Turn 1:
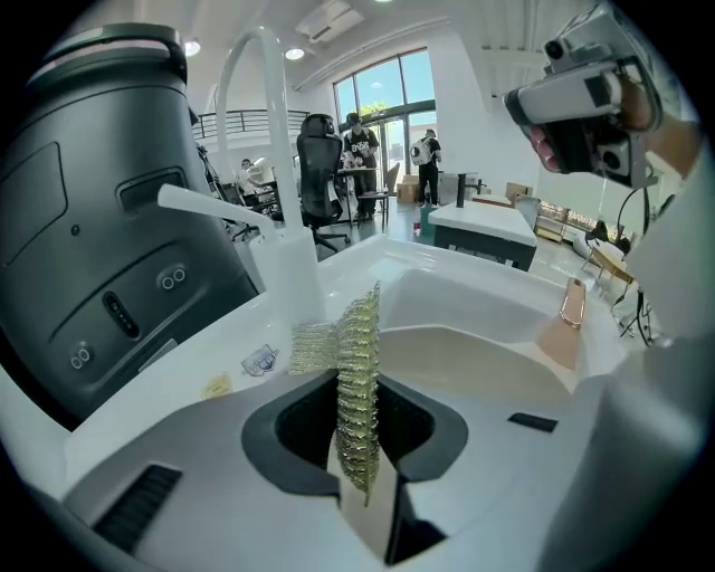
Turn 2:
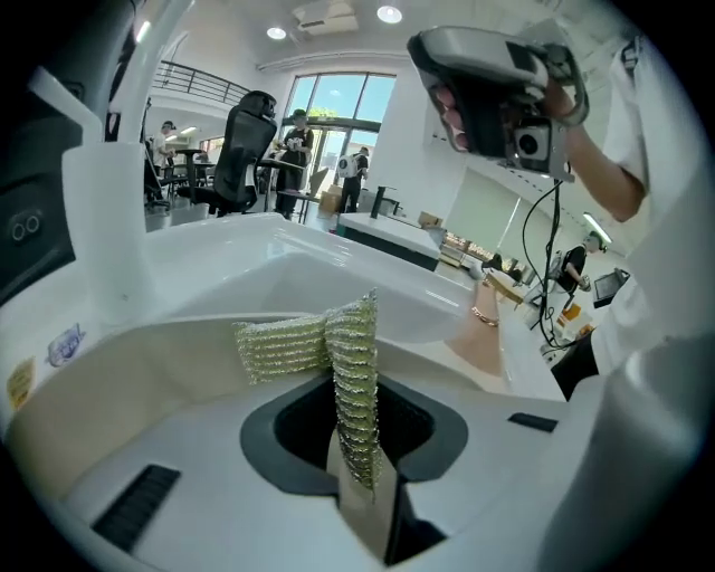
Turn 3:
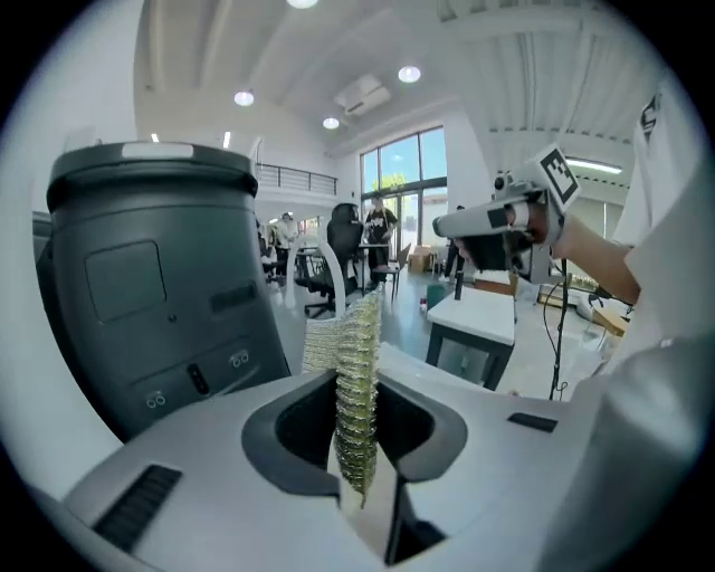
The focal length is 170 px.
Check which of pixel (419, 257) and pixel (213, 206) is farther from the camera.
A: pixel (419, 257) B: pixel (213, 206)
A
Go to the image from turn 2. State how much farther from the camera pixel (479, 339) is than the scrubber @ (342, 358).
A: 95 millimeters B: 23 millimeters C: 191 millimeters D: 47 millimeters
B
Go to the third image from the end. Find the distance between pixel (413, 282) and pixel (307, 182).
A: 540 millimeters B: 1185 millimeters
B
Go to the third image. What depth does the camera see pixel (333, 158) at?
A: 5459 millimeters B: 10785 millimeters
A
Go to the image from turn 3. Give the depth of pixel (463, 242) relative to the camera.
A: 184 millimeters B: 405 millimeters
A
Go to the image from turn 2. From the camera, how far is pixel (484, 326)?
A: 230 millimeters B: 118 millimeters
B
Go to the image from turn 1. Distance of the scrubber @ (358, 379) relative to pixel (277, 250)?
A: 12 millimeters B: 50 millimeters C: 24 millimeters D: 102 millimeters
D
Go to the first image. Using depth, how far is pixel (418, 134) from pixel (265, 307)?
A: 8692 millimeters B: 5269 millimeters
B
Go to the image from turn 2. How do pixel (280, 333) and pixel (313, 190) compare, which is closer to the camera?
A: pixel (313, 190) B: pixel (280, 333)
B
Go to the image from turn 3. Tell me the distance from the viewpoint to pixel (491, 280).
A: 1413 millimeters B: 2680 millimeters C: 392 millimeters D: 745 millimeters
A
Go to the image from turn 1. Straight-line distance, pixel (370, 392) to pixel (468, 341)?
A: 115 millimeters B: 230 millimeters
A
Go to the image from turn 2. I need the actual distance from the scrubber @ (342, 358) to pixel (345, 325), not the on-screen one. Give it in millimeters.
18 millimeters.
